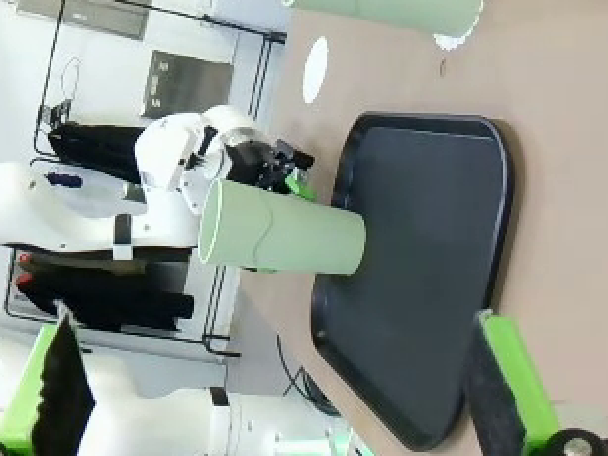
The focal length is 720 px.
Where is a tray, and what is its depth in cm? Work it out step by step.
Position in the image: (426, 179)
Endpoints: (379, 417), (440, 118)
Apparent size = √((440 - 379)² + (417 - 118)²) = 305 px
Real size ≈ 26.4 cm
Distance = focal length × real size / apparent size = 720 × 26.4 / 305 = 62.3 cm
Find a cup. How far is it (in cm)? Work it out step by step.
Position in the image: (254, 228)
Endpoints: (279, 269), (288, 194)
Apparent size = √((288 - 279)² + (269 - 194)²) = 76 px
Real size ≈ 7.5 cm
Distance = focal length × real size / apparent size = 720 × 7.5 / 76 = 71.1 cm
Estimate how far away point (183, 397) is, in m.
1.000
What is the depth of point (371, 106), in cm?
78.5
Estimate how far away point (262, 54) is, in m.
4.352
